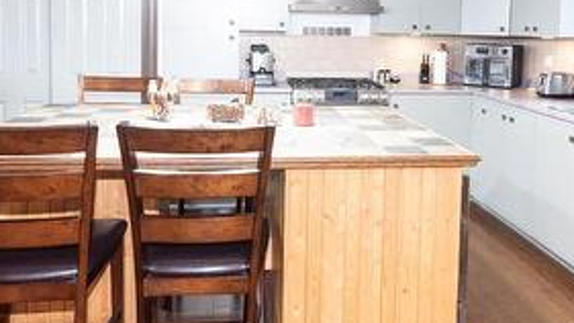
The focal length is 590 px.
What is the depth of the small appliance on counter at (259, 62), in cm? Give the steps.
Opposite edges: (261, 43), (261, 85)
Physical span ≈ 32.2 cm
Apparent span = 85 - 43 = 42 px
Distance from the camera = focal length · physical span / apparent span = 590 · 32.2 / 42 = 452.3 cm
